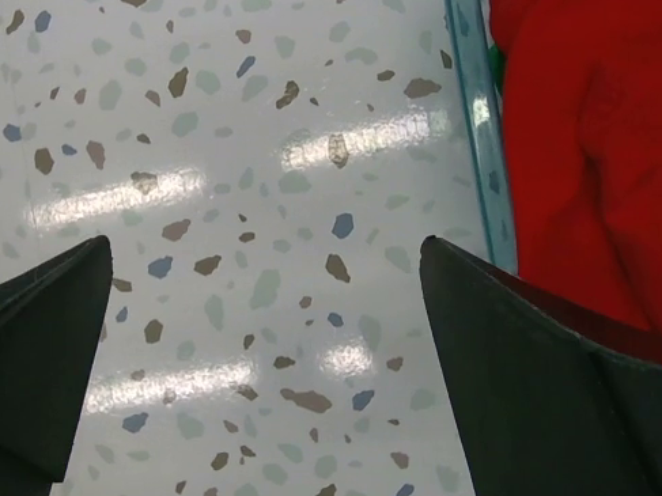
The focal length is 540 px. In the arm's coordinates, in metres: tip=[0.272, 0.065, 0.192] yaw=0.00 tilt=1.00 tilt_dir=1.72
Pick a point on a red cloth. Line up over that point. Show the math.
Red cloth: pixel (591, 23)
Where the gripper would land: (337, 247)
Gap right in the image ~ 0.113 m
Gap up in the image ~ 0.087 m
Image right, in the arm's axes = (cos(yaw), sin(yaw)) = (cos(0.00), sin(0.00)) = (1.000, 0.000)
Image up, in the arm's axes = (-sin(yaw), cos(yaw)) = (0.000, 1.000)
Move = gap right * image right + gap up * image up = 0.113 * (1.000, 0.000) + 0.087 * (0.000, 1.000) = (0.113, 0.087) m
Goal = tip + move = (0.272, 0.065) + (0.113, 0.087) = (0.385, 0.152) m
Distance to move = sqrt(0.113**2 + 0.087**2) = 0.143 m
Lined up to begin with (within 0.02 m)? 0.143 >= 0.02, so no
